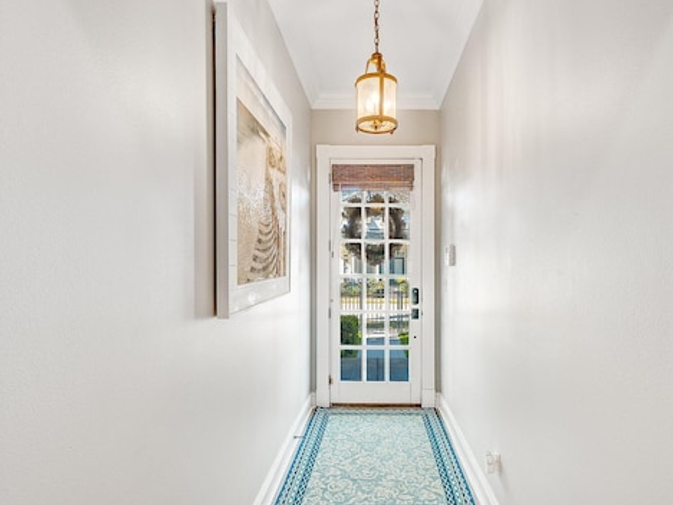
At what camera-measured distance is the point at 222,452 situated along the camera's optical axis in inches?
69.3

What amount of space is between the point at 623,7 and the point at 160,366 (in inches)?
54.7

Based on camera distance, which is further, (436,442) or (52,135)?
(436,442)

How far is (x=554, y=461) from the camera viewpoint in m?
1.46

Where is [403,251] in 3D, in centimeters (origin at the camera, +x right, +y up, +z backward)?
(56, 1, -402)

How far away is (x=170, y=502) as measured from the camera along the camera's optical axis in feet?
4.39

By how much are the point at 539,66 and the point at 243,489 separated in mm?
1956

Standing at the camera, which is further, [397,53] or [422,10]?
[397,53]

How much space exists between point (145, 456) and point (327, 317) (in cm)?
283

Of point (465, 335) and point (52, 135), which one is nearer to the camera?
point (52, 135)

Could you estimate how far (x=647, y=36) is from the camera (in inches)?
38.3

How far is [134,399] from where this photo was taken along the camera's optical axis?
1.16 m

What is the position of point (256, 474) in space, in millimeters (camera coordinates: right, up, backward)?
(-356, -1001, -2235)

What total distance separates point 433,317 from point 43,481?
3.36 m

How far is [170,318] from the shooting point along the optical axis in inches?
53.2

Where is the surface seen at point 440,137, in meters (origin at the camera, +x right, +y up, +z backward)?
(0.85, 0.93, -3.98)

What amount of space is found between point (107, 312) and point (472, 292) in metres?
2.08

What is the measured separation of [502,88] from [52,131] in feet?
5.80

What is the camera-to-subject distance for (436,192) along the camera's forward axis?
157 inches

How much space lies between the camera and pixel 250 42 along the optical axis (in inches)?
85.5

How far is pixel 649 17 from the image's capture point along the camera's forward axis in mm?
965

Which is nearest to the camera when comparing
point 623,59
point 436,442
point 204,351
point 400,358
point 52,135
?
point 52,135

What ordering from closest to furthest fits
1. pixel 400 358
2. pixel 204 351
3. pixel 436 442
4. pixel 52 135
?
pixel 52 135
pixel 204 351
pixel 436 442
pixel 400 358
